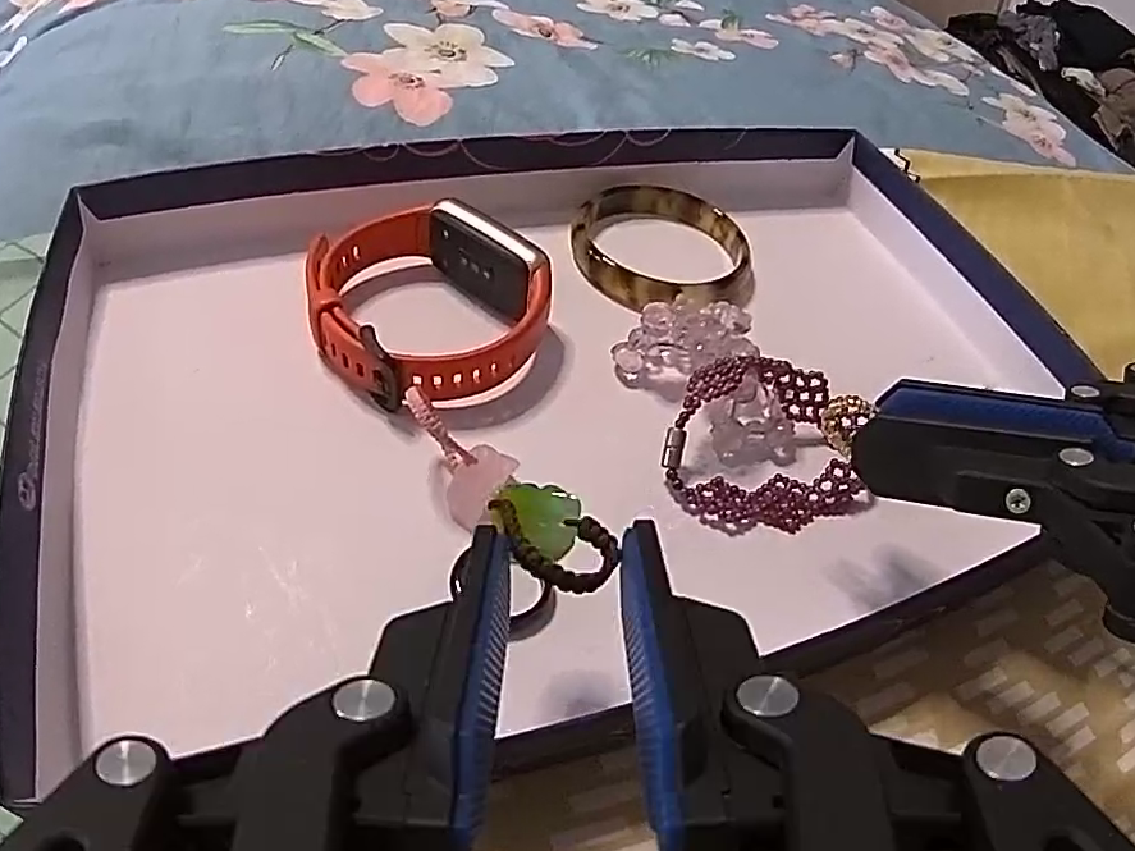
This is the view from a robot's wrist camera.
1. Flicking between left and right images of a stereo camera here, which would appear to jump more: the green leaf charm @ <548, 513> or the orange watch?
the green leaf charm
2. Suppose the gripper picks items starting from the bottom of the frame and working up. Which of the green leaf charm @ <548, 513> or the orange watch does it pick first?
the green leaf charm
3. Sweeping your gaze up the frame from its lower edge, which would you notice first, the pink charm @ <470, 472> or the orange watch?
the pink charm
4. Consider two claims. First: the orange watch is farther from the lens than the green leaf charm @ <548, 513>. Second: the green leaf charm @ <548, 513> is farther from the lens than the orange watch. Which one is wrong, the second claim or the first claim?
the second claim
